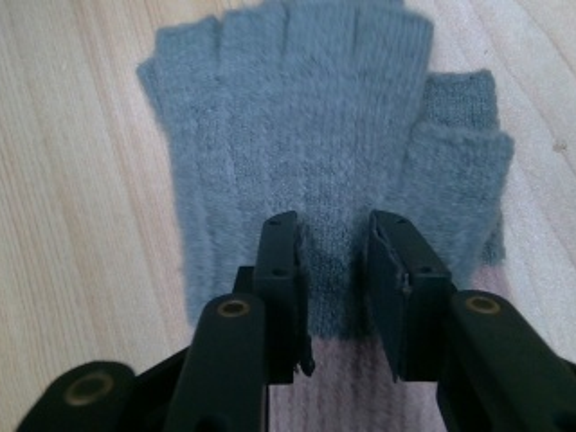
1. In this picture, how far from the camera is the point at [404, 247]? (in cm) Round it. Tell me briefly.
The range from the camera to the point at [404, 247] is 8 centimeters.
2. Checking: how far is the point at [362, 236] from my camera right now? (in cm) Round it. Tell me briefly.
The point at [362, 236] has a depth from the camera of 10 centimeters.
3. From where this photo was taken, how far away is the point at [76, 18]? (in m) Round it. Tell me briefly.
The z-distance from the camera to the point at [76, 18] is 0.15 meters.
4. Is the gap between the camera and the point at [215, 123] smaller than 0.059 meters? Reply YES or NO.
NO.
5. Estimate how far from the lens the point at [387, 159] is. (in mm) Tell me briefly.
The point at [387, 159] is at a depth of 101 millimeters.
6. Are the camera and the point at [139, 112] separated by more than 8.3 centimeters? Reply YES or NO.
YES.
